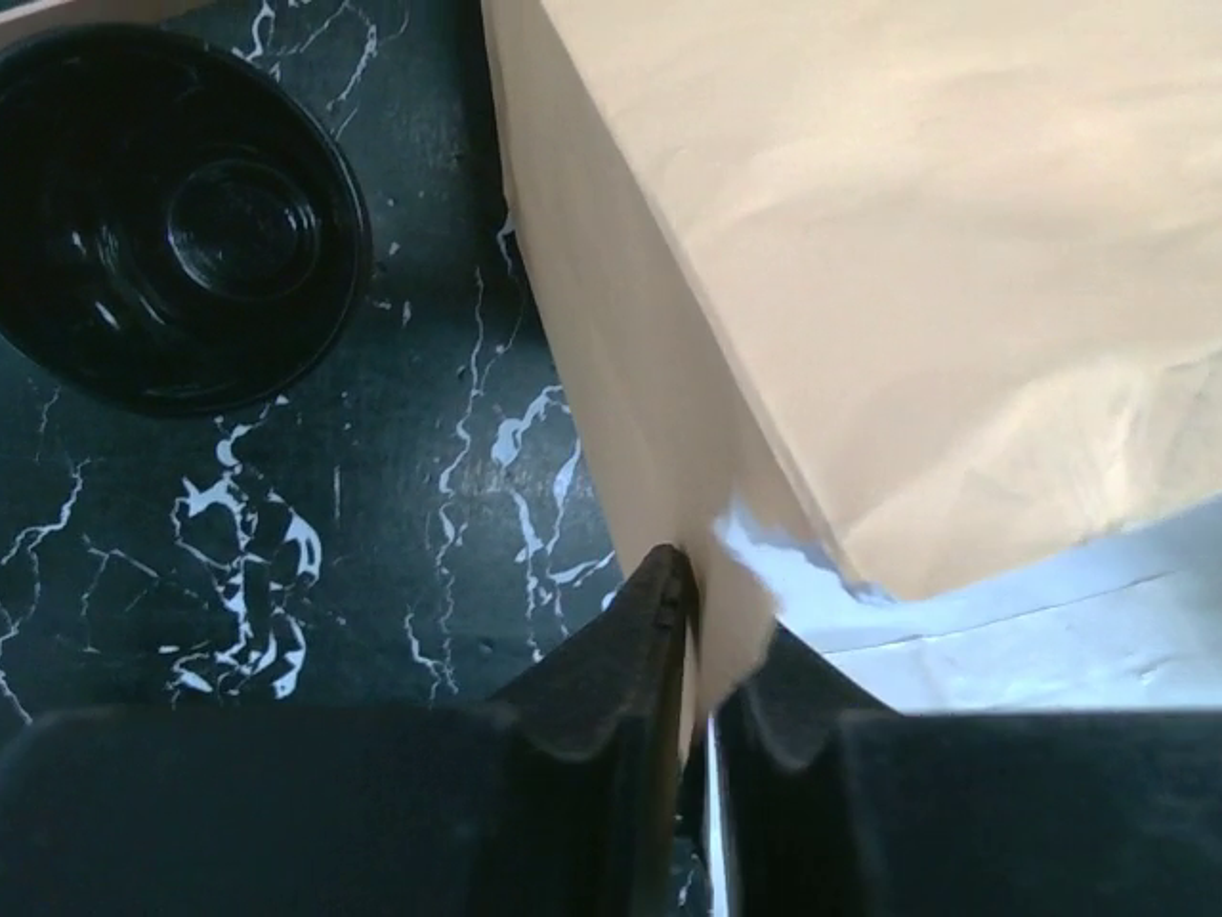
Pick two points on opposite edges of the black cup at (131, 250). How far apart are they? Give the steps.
Physical size ≈ 8.6 cm
Edge pixels: (65, 383), (229, 54)
Size in pixels = √((229 − 65)² + (383 − 54)²) = 368 px
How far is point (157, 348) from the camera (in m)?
0.228
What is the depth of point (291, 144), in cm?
23.5
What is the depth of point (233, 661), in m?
0.328
